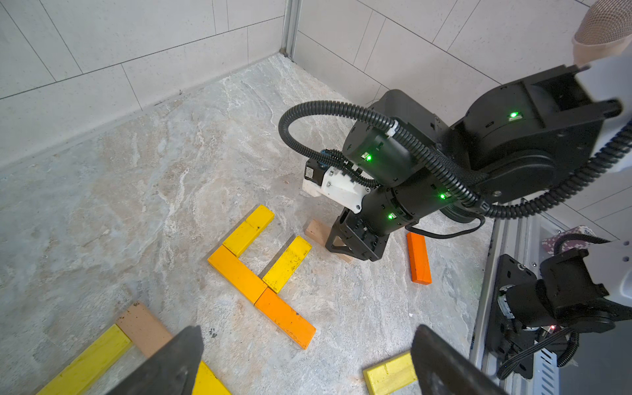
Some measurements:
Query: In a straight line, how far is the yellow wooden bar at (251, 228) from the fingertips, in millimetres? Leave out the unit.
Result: 272
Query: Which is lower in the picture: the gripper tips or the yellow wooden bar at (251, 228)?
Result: the gripper tips
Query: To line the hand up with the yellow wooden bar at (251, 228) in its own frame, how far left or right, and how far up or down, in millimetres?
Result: left 88, then down 100
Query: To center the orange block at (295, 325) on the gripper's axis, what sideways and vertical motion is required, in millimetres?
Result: left 16, then down 181
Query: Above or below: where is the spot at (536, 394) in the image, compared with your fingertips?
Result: below
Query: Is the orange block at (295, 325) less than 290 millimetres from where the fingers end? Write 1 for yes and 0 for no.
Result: 1
